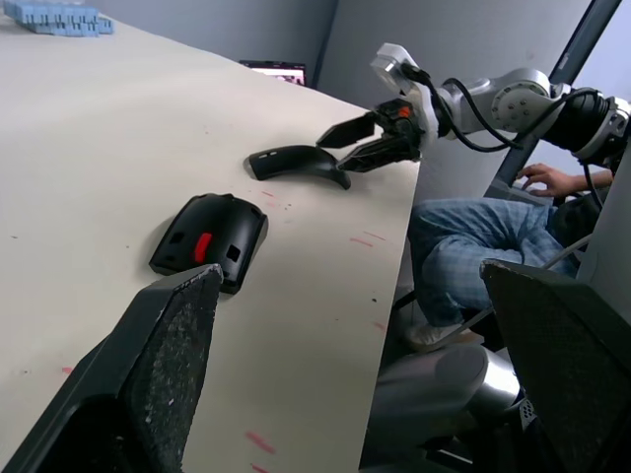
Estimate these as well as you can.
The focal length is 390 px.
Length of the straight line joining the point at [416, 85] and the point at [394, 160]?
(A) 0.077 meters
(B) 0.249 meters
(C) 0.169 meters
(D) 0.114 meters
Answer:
A
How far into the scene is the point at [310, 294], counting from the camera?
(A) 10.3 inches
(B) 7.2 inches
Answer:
A
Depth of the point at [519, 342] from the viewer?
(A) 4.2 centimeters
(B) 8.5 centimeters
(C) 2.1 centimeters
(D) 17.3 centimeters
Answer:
B
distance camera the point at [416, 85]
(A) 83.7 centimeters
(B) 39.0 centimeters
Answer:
B
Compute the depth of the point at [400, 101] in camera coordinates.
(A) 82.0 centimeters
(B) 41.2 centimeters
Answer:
B
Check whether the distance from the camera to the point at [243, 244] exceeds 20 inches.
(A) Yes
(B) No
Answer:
B
